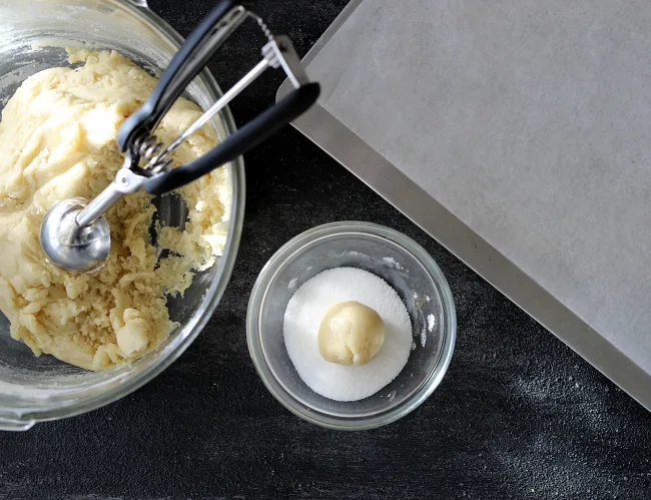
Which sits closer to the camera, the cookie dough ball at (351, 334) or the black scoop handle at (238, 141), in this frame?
black scoop handle

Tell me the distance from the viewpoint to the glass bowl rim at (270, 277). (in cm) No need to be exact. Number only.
52

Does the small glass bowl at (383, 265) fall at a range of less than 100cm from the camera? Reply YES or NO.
YES

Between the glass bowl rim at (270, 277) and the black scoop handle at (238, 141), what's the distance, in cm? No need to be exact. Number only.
17

